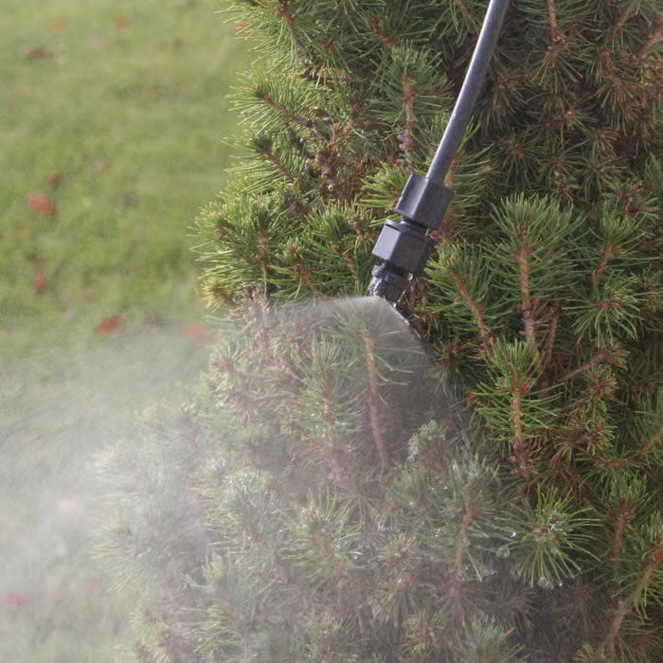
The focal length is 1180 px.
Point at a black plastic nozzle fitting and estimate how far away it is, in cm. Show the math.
Location: (408, 237)
Opposite edges: (381, 296), (433, 180)
Size in pixels = sqrt((433 - 381)^2 + (296 - 180)^2) = 127 px
Actual size: about 6.2 cm
Depth = focal length * actual size / size in pixels = 1180 * 6.2 / 127 = 57.6 cm
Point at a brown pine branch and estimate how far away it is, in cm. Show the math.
Location: (375, 403)
Opposite edges: (366, 332), (383, 473)
Size in pixels = sqrt((383 - 366)^2 + (473 - 332)^2) = 142 px
Actual size: about 7.6 cm
Depth = focal length * actual size / size in pixels = 1180 * 7.6 / 142 = 63.2 cm
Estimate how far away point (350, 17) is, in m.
0.638
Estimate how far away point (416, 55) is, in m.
0.600
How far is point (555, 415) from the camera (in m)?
0.606
